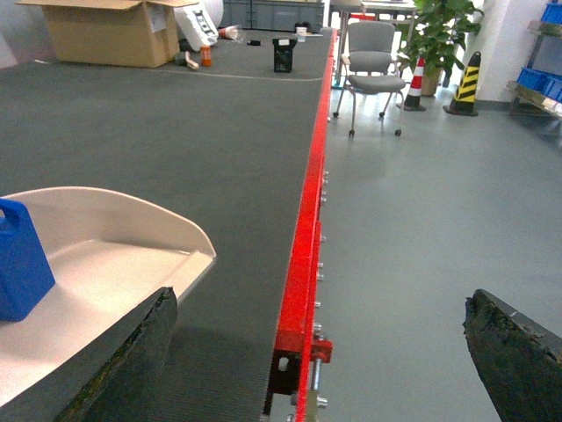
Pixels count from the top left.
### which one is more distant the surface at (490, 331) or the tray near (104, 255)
tray near (104, 255)

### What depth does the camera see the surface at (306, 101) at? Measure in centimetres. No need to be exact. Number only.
115

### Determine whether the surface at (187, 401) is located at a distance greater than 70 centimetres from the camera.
No.

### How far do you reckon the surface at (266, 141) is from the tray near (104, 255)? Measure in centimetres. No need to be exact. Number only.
59

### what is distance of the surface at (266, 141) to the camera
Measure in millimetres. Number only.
865

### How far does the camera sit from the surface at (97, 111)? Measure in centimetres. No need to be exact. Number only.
101

